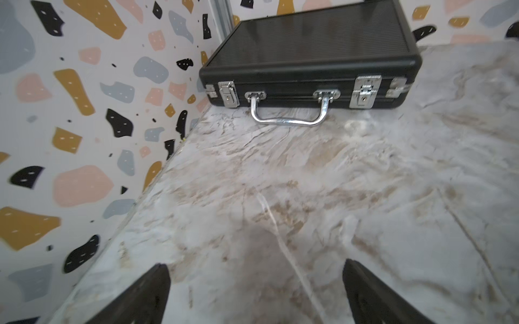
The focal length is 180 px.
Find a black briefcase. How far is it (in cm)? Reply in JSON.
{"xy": [309, 56], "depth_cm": 24.5}
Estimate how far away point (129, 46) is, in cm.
26.6
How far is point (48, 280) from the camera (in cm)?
22.2
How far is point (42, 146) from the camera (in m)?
0.204
